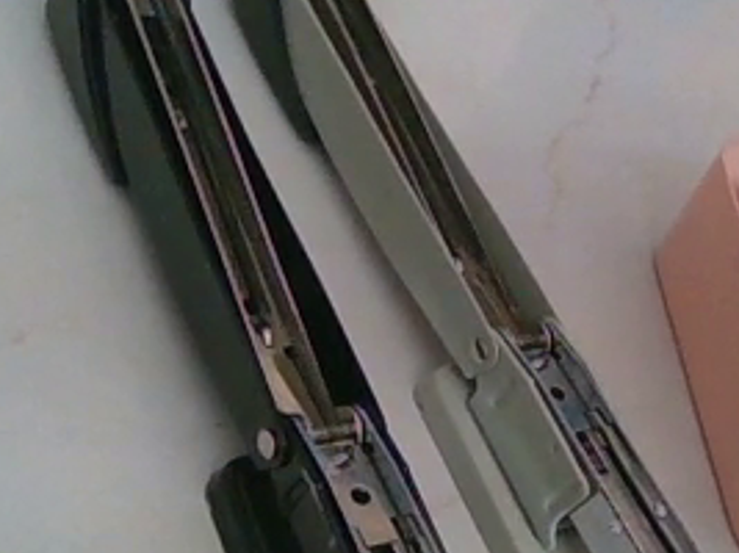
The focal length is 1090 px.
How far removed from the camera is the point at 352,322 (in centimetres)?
26.6

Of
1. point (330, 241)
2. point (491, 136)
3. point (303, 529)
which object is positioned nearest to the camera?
point (303, 529)

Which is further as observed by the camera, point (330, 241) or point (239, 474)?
point (330, 241)

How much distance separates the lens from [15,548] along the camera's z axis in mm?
201

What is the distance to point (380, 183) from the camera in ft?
0.888

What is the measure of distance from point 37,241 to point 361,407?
8.0 centimetres

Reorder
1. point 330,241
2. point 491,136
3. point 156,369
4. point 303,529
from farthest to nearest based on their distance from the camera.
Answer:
point 491,136
point 330,241
point 156,369
point 303,529

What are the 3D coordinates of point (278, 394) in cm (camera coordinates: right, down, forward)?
(-1.7, 2.3, 21.2)

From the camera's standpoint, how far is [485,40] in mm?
362

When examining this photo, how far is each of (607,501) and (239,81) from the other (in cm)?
15.0

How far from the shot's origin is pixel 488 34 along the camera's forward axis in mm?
364

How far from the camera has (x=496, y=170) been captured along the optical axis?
323 millimetres

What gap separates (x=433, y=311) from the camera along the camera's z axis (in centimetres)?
25.9

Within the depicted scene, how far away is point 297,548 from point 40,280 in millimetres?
82

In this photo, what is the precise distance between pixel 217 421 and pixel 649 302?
142mm

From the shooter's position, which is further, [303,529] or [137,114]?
[137,114]

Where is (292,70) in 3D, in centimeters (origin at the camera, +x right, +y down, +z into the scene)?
(-1.9, -5.3, 29.5)

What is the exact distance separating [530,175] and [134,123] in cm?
12.5

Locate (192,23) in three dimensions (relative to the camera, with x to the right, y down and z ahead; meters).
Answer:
(-0.039, -0.057, 0.265)

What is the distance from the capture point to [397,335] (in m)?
0.268

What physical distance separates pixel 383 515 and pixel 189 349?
63 millimetres

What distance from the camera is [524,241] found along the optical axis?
0.309 m

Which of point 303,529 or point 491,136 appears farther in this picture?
point 491,136
